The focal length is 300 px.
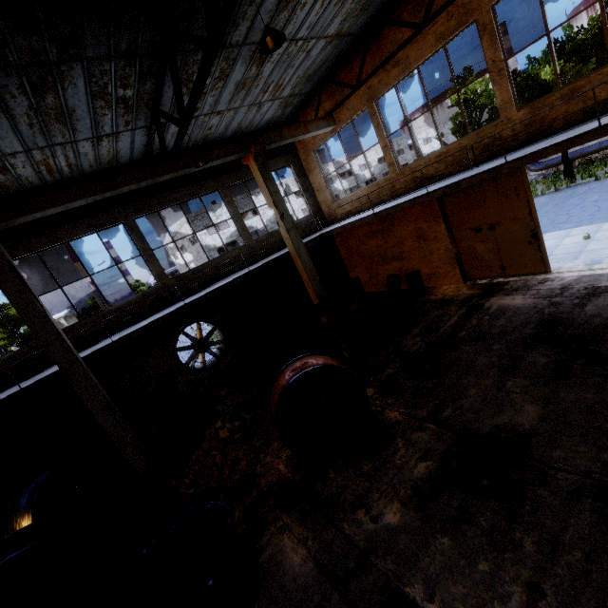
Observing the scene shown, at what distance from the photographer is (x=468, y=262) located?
1172 centimetres

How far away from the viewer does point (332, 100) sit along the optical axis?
1240cm

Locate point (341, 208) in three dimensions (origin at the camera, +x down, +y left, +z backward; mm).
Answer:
(-4708, -1851, -14992)

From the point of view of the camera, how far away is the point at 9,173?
28.6 feet

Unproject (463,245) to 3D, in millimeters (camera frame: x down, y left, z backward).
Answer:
(-2222, -6052, -11562)

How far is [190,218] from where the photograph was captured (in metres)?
34.3

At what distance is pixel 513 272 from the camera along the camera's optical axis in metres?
10.7

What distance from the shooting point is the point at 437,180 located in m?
10.8

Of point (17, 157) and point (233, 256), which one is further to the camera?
point (233, 256)

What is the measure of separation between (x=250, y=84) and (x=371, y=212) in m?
5.94

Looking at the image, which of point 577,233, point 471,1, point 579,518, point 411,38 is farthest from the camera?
point 577,233

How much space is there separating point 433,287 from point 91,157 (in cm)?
1351

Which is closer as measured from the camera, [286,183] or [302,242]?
[302,242]

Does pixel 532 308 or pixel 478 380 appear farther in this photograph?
pixel 532 308

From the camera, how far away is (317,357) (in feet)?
22.6

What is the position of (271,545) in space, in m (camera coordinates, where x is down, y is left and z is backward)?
(4.27, 0.58, -5.37)

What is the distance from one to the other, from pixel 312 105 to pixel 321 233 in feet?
18.6

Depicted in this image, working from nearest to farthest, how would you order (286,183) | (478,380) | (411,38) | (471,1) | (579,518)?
(579,518), (478,380), (471,1), (411,38), (286,183)

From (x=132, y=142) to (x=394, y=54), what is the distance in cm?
907

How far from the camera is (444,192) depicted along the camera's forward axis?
8.40 m

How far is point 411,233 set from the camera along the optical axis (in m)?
12.6

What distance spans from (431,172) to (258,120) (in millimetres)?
7744

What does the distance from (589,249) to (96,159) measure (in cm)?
1754
